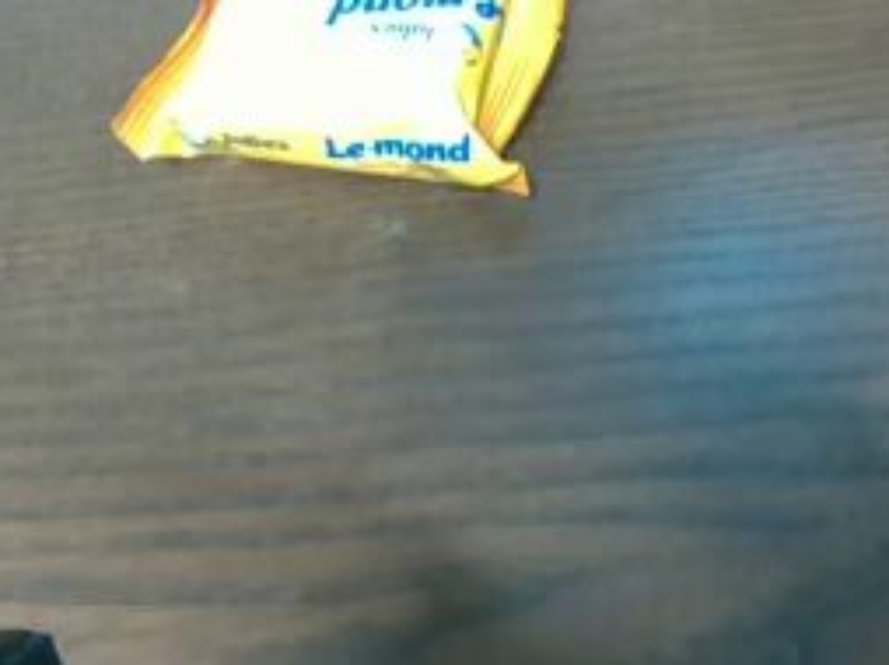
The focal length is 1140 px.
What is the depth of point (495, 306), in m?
0.216
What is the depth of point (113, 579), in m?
0.191
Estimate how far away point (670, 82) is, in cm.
24.2
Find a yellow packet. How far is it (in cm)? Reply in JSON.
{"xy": [358, 54], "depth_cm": 21.7}
